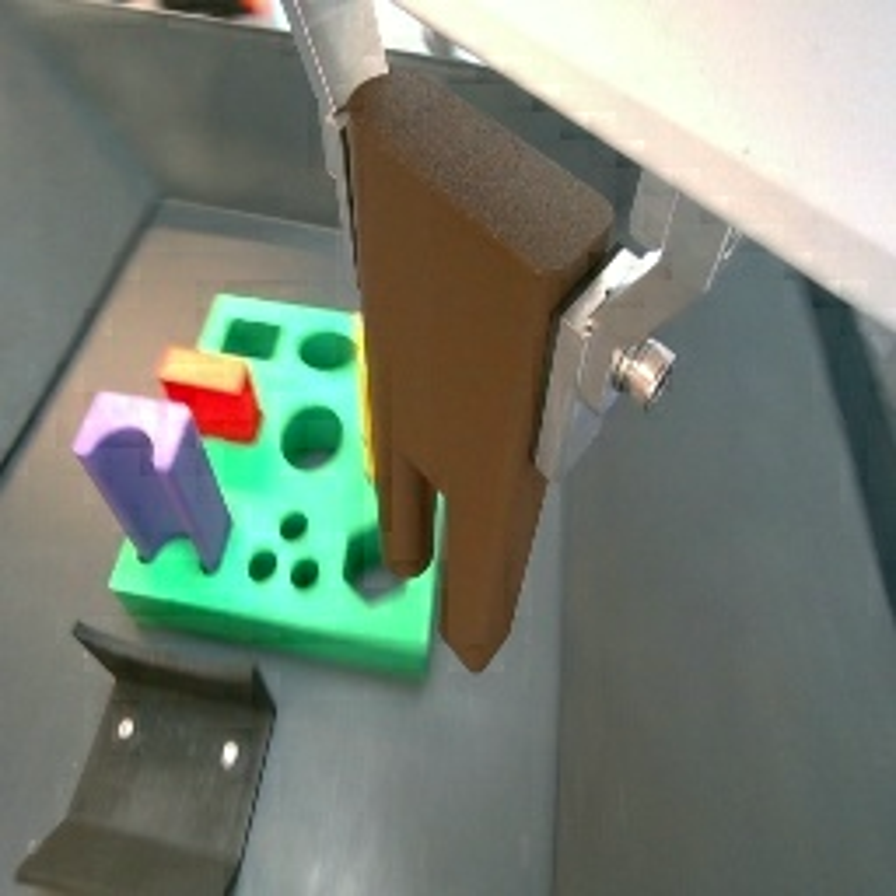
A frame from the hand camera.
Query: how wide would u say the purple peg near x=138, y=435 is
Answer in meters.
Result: I'd say 0.067 m.
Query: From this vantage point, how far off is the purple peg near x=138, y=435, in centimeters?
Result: Approximately 33.1 cm.
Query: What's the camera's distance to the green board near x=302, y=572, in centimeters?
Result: I'd estimate 40.7 cm.
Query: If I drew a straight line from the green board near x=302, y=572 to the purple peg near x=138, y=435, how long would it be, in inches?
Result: It's about 5.3 in.
